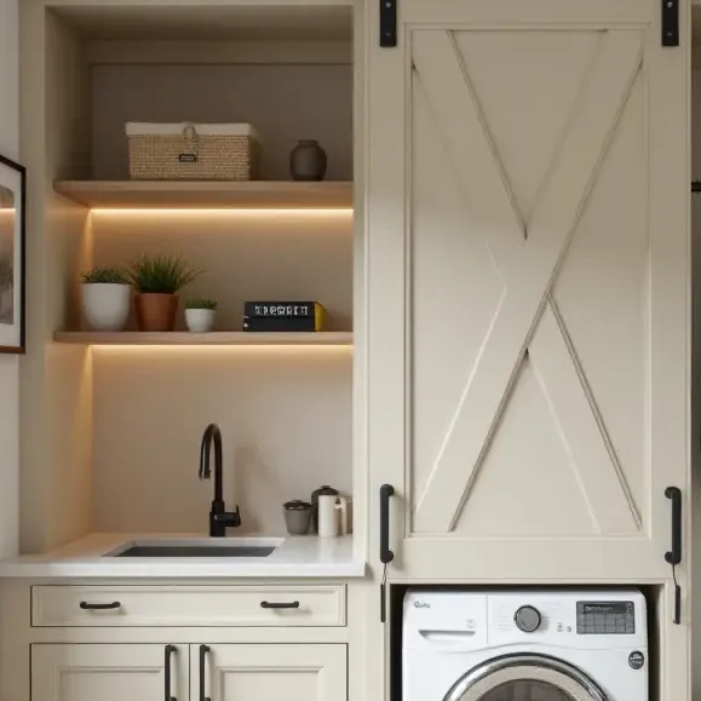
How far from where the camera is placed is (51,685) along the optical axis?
3112 millimetres

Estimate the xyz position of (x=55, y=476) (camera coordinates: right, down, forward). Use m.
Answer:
(-0.82, 0.36, 3.40)

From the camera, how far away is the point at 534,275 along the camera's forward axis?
3.06m

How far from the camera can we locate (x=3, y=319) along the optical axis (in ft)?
10.3

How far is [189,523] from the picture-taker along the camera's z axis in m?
3.75

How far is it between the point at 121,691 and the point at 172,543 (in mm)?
572

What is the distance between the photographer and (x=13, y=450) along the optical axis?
326cm

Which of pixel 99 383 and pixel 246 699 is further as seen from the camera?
pixel 99 383

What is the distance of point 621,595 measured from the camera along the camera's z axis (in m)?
2.99

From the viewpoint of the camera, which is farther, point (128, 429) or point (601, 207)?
point (128, 429)

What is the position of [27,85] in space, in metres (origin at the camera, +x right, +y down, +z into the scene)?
(-0.86, -0.71, 3.35)

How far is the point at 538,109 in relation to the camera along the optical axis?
3.10m

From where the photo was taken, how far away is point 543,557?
9.90 feet

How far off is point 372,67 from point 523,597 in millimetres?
1422

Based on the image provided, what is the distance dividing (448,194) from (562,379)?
562 millimetres

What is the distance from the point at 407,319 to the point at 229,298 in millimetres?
876

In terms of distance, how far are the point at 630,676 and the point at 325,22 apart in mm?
1980

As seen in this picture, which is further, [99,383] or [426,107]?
[99,383]

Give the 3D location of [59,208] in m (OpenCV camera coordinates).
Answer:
(-0.82, -0.40, 3.49)

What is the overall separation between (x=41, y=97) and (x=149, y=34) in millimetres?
463

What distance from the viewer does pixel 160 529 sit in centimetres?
376
